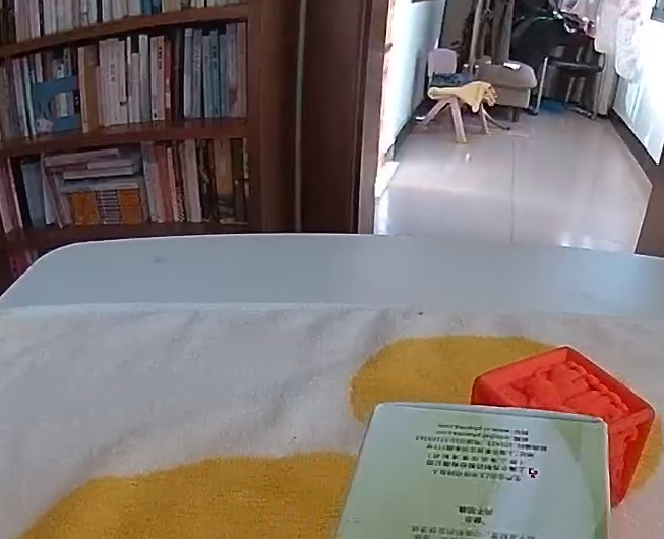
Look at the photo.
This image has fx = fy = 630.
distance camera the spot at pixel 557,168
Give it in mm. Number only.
3168

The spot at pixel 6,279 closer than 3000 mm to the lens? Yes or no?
yes

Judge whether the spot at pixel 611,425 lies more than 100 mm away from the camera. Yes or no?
yes

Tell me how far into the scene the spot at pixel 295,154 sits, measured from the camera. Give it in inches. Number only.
57.9

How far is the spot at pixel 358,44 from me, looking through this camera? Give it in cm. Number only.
135.9

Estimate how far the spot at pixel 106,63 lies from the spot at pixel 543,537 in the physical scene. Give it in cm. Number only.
145.8

